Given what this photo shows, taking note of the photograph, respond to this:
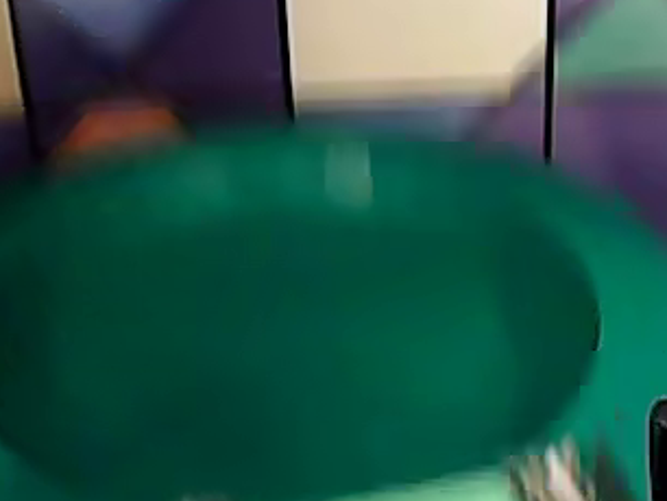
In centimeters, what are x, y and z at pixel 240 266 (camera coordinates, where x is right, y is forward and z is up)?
(-2.1, 32.6, -0.4)

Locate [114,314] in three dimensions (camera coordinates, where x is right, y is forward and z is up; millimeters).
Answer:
(-46, 310, -14)

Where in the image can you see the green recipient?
[652,308]

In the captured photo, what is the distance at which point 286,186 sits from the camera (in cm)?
33.0

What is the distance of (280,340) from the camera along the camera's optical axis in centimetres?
32.3

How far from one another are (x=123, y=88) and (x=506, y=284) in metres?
0.099

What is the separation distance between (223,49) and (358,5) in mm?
33

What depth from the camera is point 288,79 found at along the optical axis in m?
0.334

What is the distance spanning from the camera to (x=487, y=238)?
1.046 ft

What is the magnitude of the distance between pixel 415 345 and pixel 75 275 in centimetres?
7.6

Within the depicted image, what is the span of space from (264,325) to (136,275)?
1.22 inches

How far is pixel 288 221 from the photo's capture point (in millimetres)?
330

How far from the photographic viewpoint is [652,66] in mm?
334

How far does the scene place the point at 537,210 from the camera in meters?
0.306

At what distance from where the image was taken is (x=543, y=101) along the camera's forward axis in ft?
1.110
